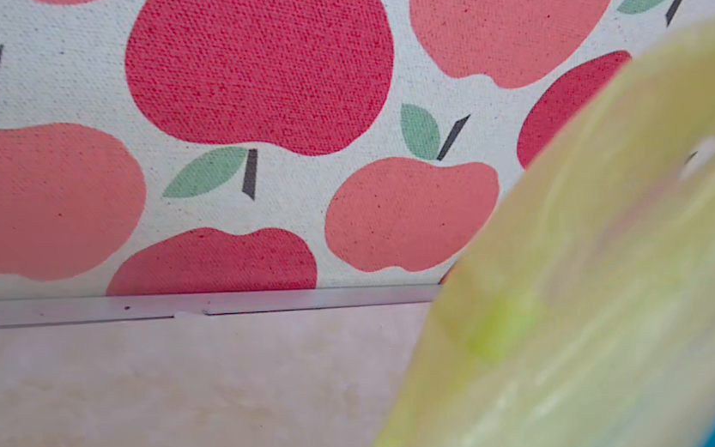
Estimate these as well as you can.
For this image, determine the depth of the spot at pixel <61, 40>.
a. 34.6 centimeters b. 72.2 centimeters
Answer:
a
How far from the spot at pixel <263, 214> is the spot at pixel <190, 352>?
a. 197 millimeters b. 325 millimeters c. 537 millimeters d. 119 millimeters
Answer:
d
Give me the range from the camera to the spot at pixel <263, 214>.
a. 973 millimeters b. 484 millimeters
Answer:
b
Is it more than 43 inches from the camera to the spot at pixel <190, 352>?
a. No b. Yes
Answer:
a
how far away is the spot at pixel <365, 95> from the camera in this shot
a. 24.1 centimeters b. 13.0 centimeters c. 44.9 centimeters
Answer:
c
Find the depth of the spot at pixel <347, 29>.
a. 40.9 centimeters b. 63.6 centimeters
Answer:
a
